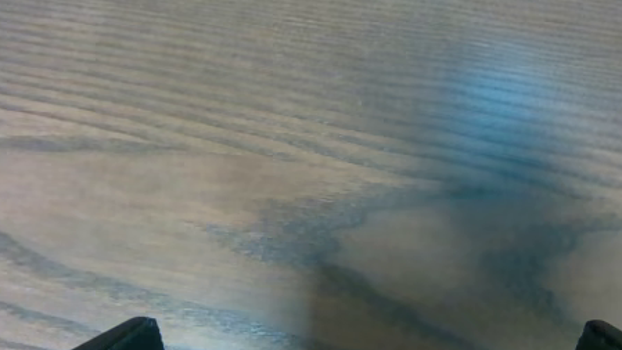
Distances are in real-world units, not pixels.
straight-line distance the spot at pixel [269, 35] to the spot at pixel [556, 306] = 187 mm
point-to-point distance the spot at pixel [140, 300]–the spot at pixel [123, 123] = 87 mm
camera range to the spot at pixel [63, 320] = 197 mm
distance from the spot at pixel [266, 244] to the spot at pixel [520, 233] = 110 mm
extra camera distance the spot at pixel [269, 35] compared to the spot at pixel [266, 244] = 42 mm
